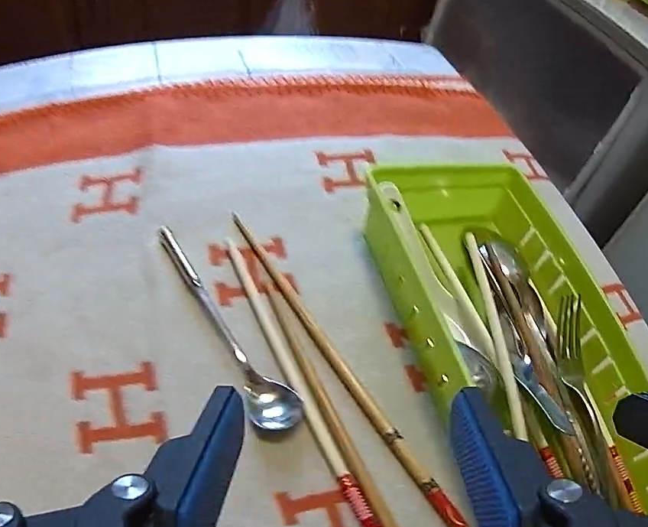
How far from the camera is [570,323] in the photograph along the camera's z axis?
26.1 centimetres

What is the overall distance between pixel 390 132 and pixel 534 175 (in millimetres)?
133

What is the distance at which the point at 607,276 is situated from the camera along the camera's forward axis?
322 millimetres

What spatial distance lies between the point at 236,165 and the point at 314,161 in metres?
0.057

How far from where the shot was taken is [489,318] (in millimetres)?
248

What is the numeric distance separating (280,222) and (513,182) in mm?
163

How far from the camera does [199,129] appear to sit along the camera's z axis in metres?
0.344

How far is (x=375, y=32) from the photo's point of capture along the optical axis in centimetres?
102.3

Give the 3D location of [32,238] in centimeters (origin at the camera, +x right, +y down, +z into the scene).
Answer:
(-18.6, -1.8, 25.9)

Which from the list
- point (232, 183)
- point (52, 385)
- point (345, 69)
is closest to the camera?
point (52, 385)

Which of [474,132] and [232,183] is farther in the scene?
[474,132]

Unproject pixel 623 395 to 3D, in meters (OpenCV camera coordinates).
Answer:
(0.172, 0.075, 0.224)

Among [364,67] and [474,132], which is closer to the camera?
[474,132]

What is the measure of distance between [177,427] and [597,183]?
0.690 meters

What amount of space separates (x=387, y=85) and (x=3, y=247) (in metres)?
0.357

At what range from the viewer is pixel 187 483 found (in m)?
0.079

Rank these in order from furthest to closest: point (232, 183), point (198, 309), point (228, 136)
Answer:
1. point (228, 136)
2. point (232, 183)
3. point (198, 309)

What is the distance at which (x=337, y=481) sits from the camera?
0.666 ft

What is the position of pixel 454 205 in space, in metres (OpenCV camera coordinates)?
(0.089, -0.040, 0.313)

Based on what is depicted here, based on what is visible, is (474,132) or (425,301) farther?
(474,132)

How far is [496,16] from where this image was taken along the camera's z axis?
0.776 meters

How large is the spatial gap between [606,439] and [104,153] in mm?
385

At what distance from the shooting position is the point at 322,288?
0.890ft
